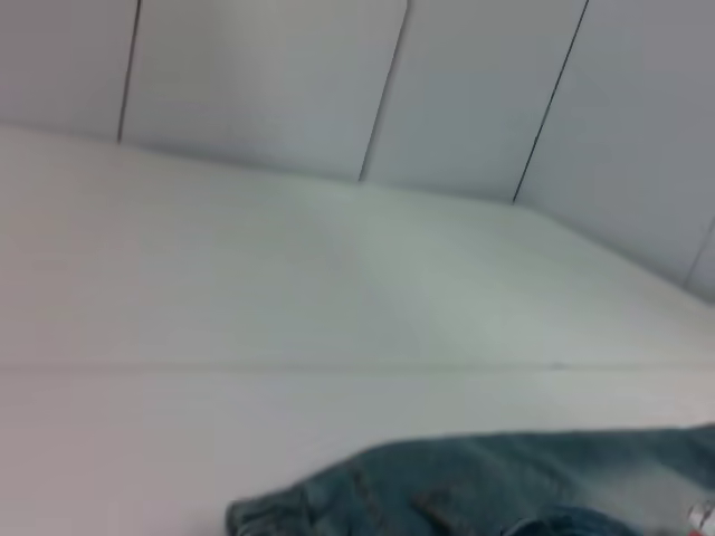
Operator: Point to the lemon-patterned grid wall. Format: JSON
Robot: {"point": null}
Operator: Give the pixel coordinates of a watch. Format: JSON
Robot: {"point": null}
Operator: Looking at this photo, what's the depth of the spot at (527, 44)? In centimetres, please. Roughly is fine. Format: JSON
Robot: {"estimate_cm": 118}
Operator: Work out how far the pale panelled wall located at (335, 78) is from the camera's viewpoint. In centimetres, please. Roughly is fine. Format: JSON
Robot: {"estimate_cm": 104}
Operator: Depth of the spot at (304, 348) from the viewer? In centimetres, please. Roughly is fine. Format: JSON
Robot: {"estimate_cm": 54}
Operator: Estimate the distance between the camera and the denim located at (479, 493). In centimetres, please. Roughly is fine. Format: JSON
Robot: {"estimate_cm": 40}
